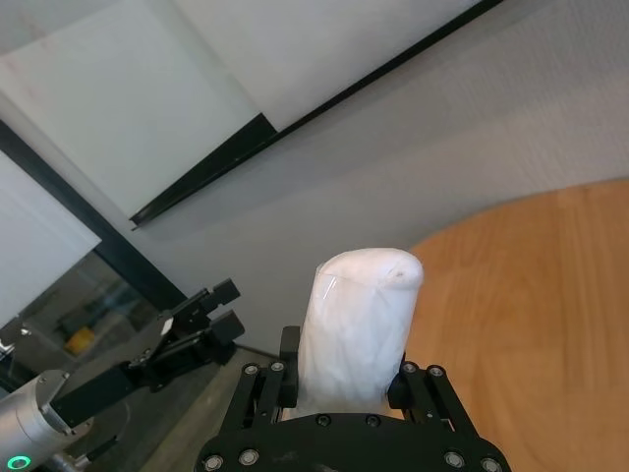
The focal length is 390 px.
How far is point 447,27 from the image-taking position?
40.0 centimetres

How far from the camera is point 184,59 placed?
729 millimetres

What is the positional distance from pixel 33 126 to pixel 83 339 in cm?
121.9

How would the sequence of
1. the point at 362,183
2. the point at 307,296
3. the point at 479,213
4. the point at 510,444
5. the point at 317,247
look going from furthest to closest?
the point at 307,296 > the point at 317,247 > the point at 362,183 > the point at 479,213 > the point at 510,444

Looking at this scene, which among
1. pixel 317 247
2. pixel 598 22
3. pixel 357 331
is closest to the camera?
pixel 357 331

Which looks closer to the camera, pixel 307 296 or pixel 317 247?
pixel 317 247

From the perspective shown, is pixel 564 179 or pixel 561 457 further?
pixel 564 179

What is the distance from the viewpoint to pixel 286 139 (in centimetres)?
72.5

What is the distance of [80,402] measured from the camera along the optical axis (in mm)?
273

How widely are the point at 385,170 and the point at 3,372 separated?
2.440 m

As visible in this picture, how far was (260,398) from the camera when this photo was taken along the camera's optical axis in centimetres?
13.3

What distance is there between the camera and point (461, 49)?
17.08 inches

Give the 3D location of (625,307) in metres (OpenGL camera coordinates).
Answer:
(0.259, -0.057, -0.319)

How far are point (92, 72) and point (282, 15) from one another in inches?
28.33

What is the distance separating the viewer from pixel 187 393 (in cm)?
246.7

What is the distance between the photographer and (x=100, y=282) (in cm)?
218.6

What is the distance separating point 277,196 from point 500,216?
0.507 meters

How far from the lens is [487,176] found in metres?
0.534

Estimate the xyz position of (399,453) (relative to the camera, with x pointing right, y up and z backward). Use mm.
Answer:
(21, -53, -95)

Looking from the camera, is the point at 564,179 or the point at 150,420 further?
the point at 150,420

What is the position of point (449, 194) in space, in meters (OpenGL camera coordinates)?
(0.208, 0.068, -0.596)

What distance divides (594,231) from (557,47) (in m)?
0.190

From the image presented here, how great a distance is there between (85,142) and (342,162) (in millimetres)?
1149
